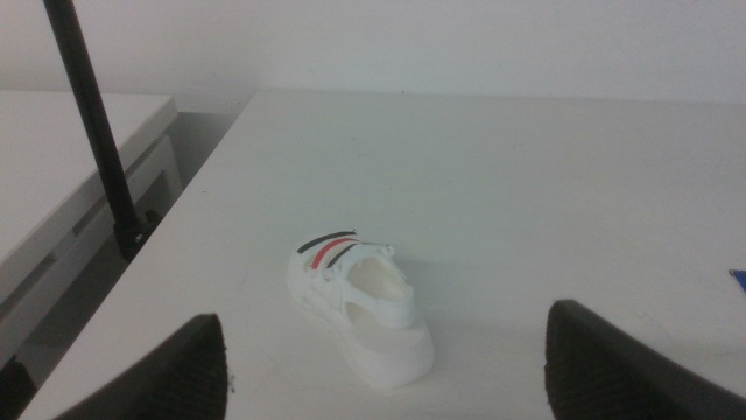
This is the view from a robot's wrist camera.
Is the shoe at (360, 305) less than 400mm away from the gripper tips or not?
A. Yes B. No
A
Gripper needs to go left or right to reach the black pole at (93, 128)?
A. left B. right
A
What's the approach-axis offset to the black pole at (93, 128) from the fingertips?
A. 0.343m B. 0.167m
A
